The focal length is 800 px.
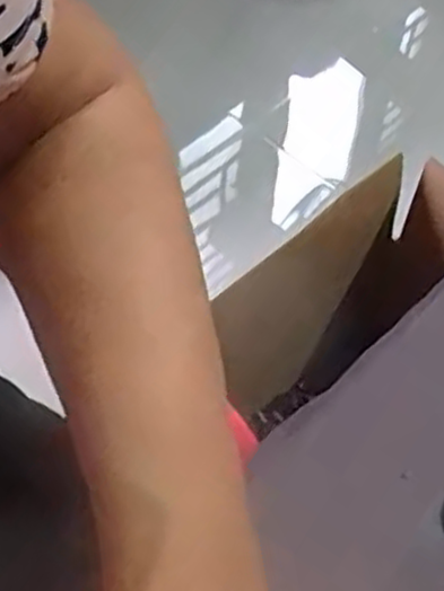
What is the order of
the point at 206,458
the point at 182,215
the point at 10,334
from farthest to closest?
the point at 10,334 → the point at 182,215 → the point at 206,458

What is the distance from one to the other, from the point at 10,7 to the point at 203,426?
14.8cm

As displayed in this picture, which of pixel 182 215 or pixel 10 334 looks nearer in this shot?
pixel 182 215

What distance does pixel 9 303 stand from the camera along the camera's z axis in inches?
19.27

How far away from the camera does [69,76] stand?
1.022 ft

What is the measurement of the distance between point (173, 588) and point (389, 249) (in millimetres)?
606

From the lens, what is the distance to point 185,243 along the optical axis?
30.5 centimetres

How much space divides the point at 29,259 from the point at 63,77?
0.07 m

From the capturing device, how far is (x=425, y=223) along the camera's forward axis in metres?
0.73

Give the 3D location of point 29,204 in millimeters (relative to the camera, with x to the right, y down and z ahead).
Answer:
(-73, -35, 311)

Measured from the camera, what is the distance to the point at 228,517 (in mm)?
237

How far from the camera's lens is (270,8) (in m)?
2.31

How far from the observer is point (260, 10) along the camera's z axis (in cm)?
231.3

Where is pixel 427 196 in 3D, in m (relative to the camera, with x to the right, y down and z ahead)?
(0.189, -0.091, 0.717)

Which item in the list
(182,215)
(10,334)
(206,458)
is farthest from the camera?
(10,334)

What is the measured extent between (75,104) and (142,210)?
5.1cm

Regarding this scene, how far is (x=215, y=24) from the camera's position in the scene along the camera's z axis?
2.32 m

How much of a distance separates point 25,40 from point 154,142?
0.217 ft

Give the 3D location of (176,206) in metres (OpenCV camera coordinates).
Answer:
(-0.017, -0.034, 0.310)

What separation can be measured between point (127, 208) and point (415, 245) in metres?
0.51

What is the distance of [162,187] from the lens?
1.021ft
